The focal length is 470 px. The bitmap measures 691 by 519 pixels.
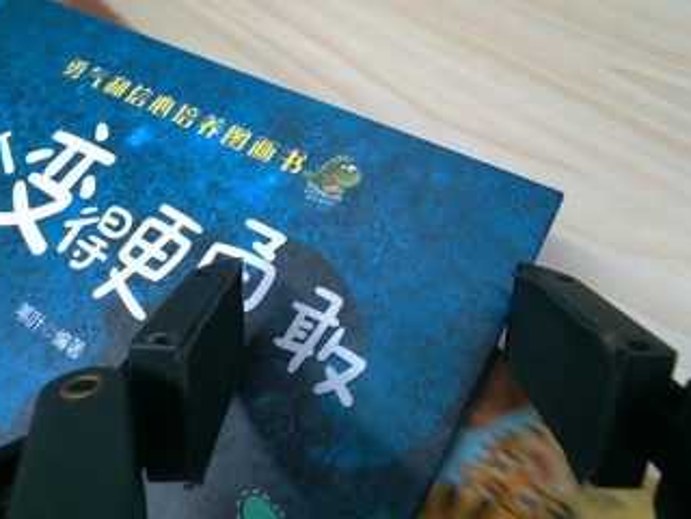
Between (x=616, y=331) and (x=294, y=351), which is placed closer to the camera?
(x=616, y=331)

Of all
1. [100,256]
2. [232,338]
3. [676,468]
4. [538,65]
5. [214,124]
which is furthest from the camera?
[538,65]

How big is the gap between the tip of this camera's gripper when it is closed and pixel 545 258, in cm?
6.8

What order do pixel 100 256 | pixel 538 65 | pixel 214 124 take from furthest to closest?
pixel 538 65 → pixel 214 124 → pixel 100 256

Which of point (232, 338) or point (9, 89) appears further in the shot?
point (9, 89)

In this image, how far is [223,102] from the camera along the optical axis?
13.4cm

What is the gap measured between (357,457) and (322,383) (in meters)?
0.015

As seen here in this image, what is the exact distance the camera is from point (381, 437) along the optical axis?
0.281ft

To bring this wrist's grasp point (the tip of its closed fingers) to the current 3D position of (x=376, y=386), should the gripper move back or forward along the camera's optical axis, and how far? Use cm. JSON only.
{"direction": "back", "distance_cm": 2.3}

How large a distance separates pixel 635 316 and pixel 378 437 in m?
0.095

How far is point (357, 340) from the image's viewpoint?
94 mm

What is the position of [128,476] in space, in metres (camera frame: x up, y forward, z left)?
(-0.022, 0.047, 0.022)

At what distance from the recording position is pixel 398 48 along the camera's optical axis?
192 mm

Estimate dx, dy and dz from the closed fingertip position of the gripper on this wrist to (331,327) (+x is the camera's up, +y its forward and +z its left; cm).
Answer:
(-0.5, -1.7, 0.8)

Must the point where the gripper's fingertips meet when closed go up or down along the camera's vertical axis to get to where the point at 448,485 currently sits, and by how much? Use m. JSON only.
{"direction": "down", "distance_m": 0.036}

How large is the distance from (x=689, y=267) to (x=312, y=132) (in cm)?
11.8

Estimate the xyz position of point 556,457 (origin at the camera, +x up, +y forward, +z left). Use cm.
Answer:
(-4.1, 9.8, -4.3)

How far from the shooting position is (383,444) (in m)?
0.085

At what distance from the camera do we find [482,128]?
6.73 inches

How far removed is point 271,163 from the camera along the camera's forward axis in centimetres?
11.9

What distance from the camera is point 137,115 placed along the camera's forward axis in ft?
0.433

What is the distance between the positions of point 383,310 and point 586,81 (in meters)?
0.135

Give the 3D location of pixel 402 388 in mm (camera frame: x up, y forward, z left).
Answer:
(-24, 89, -11)

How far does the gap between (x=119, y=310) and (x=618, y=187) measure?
15.3cm

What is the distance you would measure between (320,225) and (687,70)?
155mm

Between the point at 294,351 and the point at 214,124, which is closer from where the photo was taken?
the point at 294,351

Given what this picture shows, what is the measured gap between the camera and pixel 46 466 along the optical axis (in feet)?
0.155
